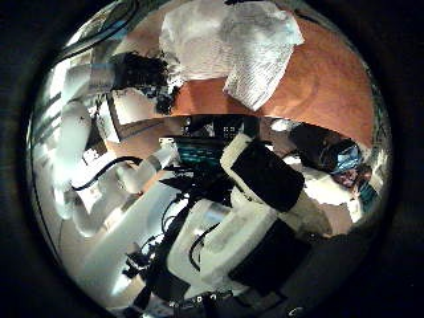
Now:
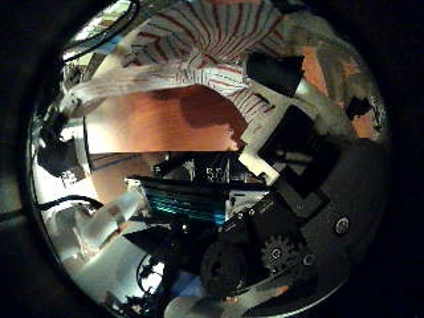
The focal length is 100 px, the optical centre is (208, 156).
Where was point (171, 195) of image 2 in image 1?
[199, 147]
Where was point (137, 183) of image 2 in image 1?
[170, 140]
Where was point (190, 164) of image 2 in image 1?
[209, 126]
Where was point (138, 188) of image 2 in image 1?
[171, 144]
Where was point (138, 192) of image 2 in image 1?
[171, 147]
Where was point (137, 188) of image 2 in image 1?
[170, 144]
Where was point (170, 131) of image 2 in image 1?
[201, 101]
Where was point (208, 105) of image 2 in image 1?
hidden
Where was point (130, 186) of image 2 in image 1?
[164, 143]
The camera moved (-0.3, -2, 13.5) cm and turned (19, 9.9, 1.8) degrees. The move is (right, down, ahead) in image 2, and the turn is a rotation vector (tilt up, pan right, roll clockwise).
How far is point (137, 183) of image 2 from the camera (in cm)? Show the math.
Same point in image 1: (170, 140)
Lens distortion: too large to triangulate
Depth by eye ≈ 34.8 cm
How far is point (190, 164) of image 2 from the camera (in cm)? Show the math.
Same point in image 1: (209, 126)
Lens distortion: small
Without the rotation = (209, 126) rotated by (-19, -9.9, -1.8) degrees = (191, 160)
Disparity in y = 160 - 164 = -4 px, too small to triangulate
Depth by eye ≈ 69.0 cm
